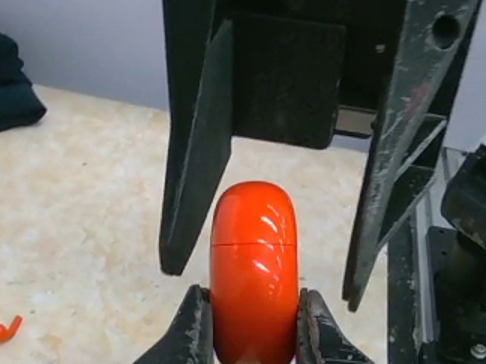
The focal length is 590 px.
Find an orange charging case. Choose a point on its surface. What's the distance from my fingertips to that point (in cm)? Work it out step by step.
Where the fingertips would meet: pixel (260, 304), depth ≈ 14.9 cm
Orange charging case: pixel (254, 265), depth ≈ 12.4 cm
Forward = object depth − fingertip depth = 12.4 − 14.9 = -2.5 cm
Right of the fingertips ≈ -0.1 cm
Down from the fingertips ≈ -1.1 cm
Distance = √(forward² + right² + down²) = √((-2.5)² + (-0.1)² + (-1.1)²) = 2.7 cm
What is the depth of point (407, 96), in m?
0.16
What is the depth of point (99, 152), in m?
0.71
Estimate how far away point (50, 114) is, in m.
0.76
